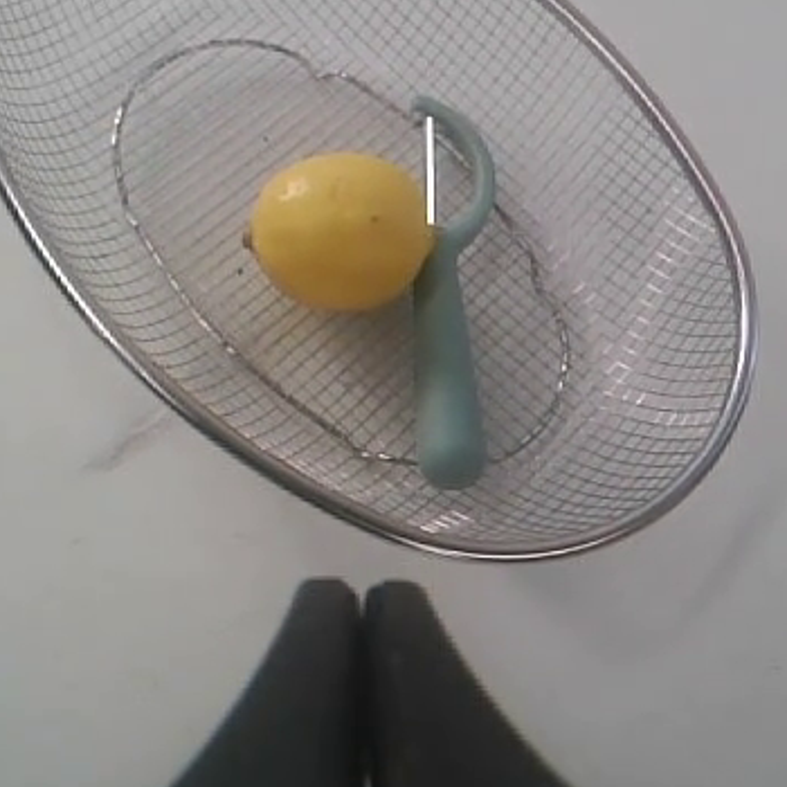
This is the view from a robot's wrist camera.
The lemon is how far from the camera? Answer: 370 mm
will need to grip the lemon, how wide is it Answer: 65 mm
